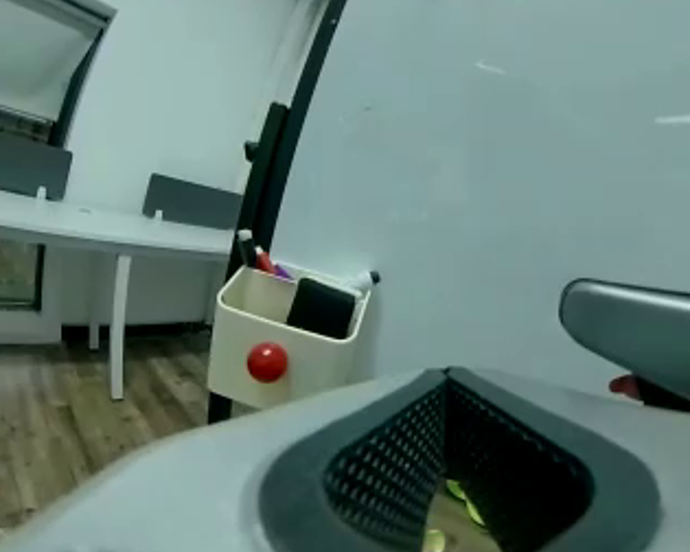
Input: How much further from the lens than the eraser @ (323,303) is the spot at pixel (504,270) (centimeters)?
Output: 5.2 centimeters behind.
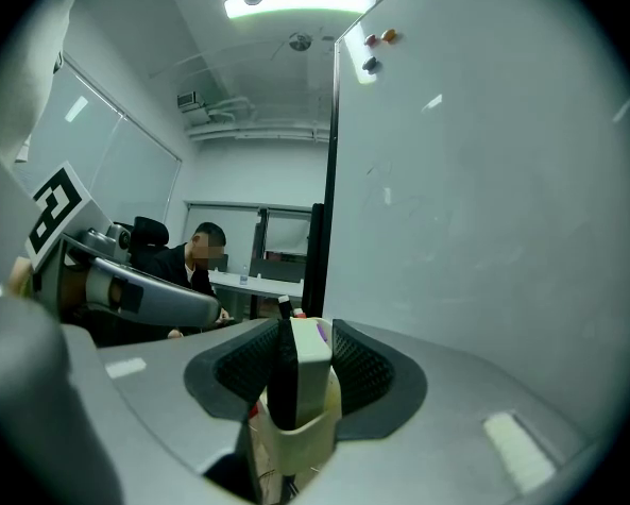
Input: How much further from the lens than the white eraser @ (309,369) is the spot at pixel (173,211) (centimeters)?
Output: 176.6 centimeters behind.
